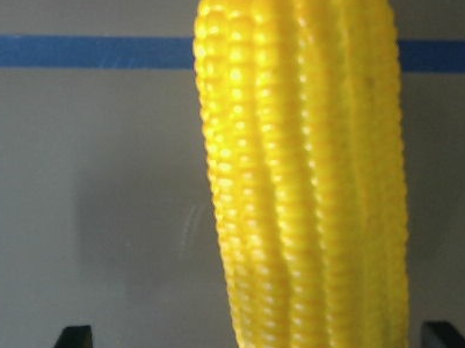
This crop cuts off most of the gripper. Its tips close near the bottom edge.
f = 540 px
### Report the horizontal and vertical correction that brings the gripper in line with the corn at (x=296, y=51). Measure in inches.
0 right, 3 up

